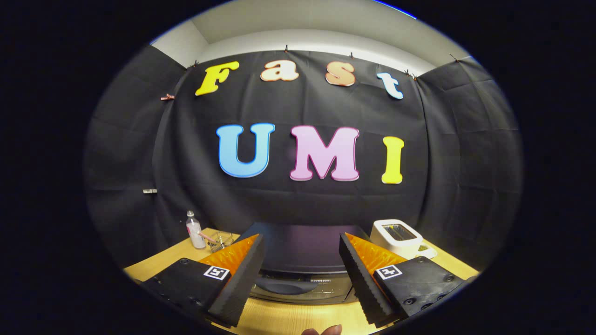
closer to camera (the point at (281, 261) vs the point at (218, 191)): point at (281, 261)
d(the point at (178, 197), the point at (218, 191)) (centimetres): 30.6
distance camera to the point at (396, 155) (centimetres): 77.9
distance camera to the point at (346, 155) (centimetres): 76.1
